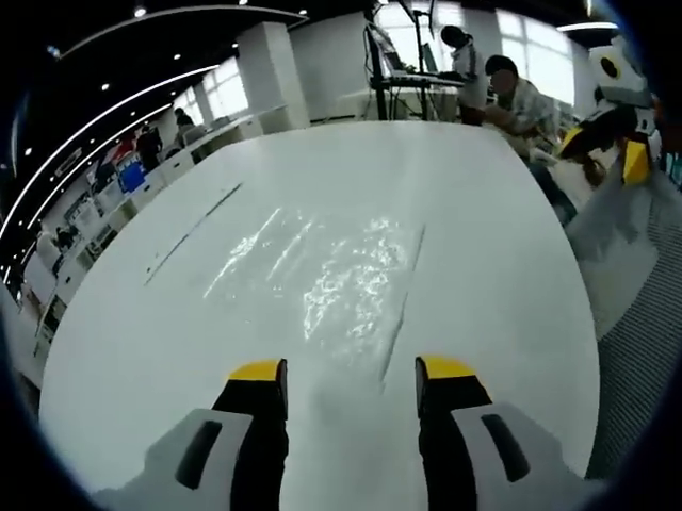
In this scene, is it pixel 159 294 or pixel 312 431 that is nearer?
pixel 312 431

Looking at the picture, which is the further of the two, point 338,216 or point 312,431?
point 338,216

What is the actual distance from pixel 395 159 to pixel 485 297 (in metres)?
0.311

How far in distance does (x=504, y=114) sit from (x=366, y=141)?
1.294 metres

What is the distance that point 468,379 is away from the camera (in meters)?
0.076

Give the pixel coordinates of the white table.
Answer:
(128, 361)

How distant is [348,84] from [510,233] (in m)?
4.762

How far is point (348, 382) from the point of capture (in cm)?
14.0

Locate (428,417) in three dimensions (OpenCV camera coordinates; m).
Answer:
(0.029, 0.058, 0.062)

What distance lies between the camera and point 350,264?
219 mm

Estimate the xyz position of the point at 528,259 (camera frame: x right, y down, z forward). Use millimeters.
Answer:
(186, 3, 179)

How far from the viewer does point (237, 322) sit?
191 millimetres

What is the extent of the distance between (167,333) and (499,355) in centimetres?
32.6

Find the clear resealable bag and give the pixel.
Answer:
[319,283]

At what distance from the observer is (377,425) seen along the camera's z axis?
0.115m

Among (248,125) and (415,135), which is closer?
(415,135)

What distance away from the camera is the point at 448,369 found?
8.5 cm

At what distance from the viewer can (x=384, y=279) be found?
199 mm

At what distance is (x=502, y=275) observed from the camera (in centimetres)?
17.4
